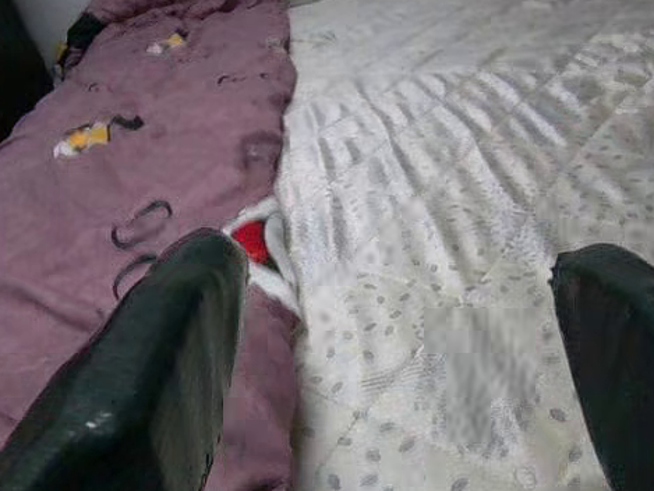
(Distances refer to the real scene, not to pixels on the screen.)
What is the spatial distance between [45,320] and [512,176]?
0.368 metres

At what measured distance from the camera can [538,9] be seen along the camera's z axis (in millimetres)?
862

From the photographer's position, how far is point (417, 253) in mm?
404

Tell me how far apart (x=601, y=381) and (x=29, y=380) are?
33.3 centimetres

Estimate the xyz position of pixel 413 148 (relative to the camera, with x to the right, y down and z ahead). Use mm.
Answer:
(84, -94, 550)

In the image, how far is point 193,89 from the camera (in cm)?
82.0

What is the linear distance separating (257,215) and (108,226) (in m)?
0.129

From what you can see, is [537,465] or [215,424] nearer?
[215,424]

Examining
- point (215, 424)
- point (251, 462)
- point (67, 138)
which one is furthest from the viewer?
point (67, 138)

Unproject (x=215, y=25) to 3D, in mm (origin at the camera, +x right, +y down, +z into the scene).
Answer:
(-231, -456, 1189)

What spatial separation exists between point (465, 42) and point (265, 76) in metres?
0.288

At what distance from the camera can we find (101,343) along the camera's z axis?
67mm

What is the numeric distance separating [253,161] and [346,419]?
310mm

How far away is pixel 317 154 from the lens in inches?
23.28

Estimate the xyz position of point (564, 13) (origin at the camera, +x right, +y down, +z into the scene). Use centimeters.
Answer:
(34.6, -33.9, 80.8)

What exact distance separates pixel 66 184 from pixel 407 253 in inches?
16.06

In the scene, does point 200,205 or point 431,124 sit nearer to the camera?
point 200,205

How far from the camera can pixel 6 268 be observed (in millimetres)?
467

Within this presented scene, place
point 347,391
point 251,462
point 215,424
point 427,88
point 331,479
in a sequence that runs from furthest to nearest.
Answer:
point 427,88
point 347,391
point 331,479
point 251,462
point 215,424

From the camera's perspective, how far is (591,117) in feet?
1.685

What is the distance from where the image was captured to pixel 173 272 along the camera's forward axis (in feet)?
0.263

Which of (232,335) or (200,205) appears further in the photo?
(200,205)

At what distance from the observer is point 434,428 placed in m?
0.279
